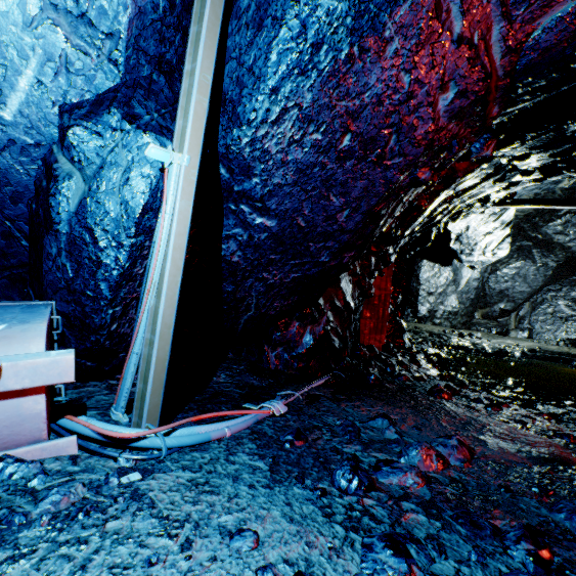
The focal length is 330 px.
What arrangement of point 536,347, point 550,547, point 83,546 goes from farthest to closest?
point 536,347
point 550,547
point 83,546

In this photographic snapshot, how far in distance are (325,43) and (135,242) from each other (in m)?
2.00

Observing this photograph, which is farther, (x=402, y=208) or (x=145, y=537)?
(x=402, y=208)

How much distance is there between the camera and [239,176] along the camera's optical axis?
2.71 m

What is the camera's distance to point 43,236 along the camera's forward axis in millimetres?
2683

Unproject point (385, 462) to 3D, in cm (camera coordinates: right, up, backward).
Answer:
(66, -119, -222)

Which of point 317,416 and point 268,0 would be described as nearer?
point 268,0

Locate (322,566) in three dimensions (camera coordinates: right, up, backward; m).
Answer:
(0.15, -1.17, -1.36)

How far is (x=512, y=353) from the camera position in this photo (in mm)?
10688

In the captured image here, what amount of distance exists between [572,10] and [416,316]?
505 inches

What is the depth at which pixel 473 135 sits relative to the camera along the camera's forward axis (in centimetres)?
282

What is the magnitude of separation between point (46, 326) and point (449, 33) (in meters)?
3.27

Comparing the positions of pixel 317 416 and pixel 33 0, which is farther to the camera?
pixel 317 416

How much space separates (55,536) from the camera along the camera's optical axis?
137 cm

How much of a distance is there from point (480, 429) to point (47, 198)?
4339 millimetres

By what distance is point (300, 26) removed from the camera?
79.8 inches

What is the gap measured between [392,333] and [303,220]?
491cm

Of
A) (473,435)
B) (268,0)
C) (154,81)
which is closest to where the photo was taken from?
(268,0)

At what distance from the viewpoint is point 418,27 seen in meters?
2.08

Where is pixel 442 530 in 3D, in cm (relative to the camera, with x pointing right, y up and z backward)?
(79, -125, -167)

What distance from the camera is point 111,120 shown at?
251 cm

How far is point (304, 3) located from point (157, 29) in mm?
1212

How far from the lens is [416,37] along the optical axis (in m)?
2.11
